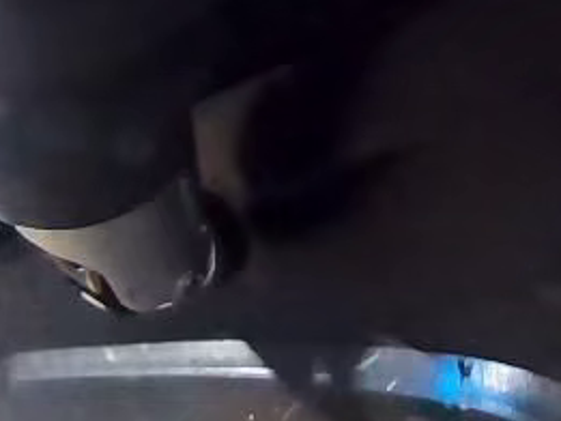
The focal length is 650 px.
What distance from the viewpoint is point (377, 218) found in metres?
0.103

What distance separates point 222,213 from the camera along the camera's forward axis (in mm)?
108

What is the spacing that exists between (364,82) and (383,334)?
0.043 metres

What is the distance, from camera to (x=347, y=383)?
0.117 metres

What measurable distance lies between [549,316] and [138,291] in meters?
0.060

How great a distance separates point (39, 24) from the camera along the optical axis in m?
0.055

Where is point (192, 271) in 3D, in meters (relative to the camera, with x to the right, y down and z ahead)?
(-0.013, 0.009, 0.104)

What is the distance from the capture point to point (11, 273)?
16.0 centimetres

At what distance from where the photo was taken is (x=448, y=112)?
3.82 inches

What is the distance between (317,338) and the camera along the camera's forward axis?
117 millimetres

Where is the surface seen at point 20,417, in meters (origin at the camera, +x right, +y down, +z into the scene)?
(-0.061, 0.049, 0.165)

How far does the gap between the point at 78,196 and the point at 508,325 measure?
66 millimetres

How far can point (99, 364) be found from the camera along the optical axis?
0.146 meters

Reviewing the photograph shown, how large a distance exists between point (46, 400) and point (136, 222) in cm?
9.5

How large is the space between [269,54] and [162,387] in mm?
76

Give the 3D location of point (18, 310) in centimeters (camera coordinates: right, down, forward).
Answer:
(-6.1, 2.3, 16.1)

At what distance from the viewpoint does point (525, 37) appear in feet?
0.292

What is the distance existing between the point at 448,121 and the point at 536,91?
0.044 feet
